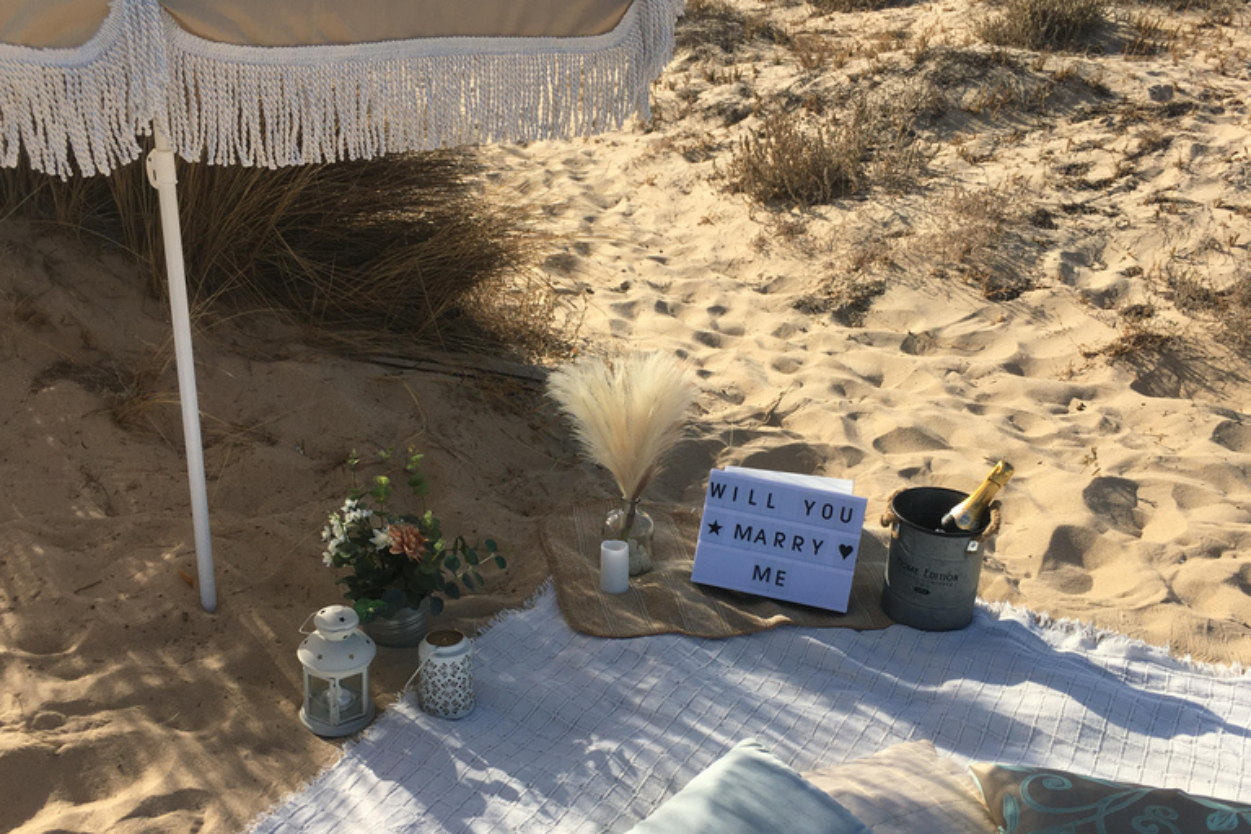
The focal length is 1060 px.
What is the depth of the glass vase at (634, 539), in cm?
307.6
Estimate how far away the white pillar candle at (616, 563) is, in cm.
297.3
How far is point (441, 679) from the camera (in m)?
2.44
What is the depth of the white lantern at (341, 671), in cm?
236.9
